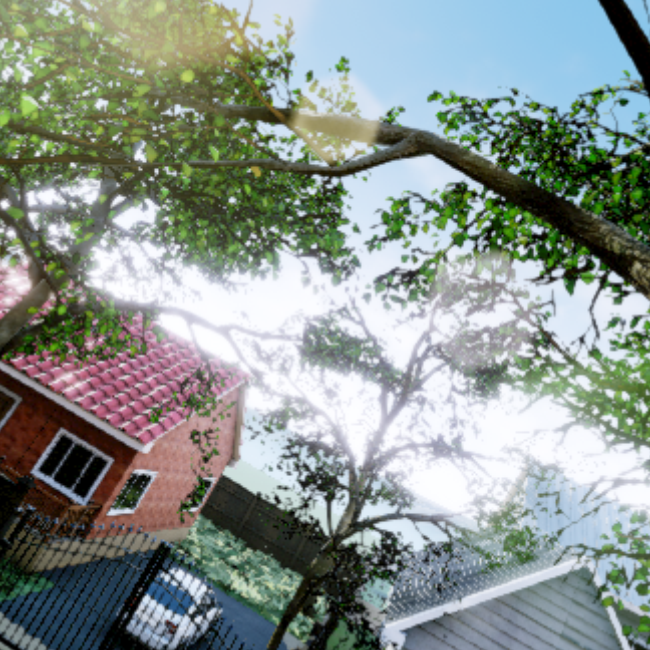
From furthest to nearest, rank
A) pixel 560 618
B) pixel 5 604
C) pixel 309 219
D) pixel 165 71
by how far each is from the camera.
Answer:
1. pixel 5 604
2. pixel 560 618
3. pixel 309 219
4. pixel 165 71

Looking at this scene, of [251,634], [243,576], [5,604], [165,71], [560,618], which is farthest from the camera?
[243,576]

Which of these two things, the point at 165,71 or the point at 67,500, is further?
the point at 67,500

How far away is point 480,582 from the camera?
652 inches

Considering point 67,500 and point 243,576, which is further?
point 243,576

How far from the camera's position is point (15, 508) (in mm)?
15472

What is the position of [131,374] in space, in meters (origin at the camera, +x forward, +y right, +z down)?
(23.27, -6.34, 1.33)

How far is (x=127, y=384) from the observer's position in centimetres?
2279

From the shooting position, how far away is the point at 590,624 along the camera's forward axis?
49.4 ft

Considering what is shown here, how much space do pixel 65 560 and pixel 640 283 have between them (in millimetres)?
20133

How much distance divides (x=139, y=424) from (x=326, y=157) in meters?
17.6

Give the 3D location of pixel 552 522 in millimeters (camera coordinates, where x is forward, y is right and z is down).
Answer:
(24298, 8405, 6880)

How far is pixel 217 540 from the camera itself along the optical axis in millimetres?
34631

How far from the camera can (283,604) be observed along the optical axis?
29.5 meters

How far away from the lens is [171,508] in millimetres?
26659

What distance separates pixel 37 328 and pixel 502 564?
1295 cm

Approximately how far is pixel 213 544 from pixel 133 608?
18.0 meters

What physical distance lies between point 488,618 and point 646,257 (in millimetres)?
13894

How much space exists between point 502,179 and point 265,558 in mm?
34002

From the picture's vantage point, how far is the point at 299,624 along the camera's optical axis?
27.9 meters

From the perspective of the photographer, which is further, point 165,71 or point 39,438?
point 39,438

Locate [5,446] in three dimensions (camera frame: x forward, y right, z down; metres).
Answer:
(21.67, -9.42, 3.27)

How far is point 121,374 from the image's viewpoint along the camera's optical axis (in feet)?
76.2
